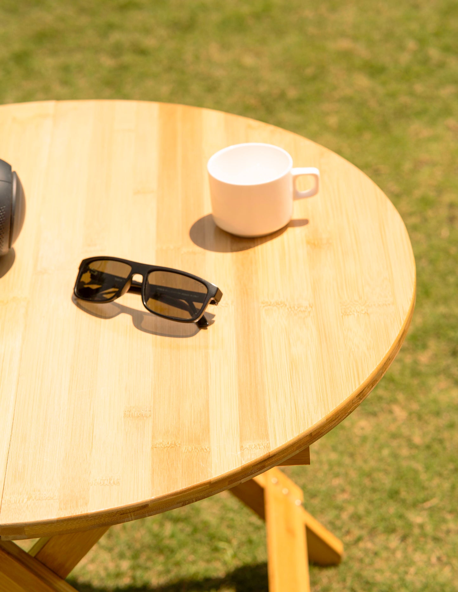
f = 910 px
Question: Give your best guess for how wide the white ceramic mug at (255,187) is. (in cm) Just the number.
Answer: 11.5

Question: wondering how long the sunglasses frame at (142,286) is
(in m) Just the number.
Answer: 0.143

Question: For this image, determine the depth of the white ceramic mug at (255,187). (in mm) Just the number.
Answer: 920

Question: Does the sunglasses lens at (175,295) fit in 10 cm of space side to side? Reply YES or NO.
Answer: YES

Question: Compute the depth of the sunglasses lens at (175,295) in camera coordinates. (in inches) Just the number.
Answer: 35.9

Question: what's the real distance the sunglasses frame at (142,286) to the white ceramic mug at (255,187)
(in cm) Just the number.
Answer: 15.1

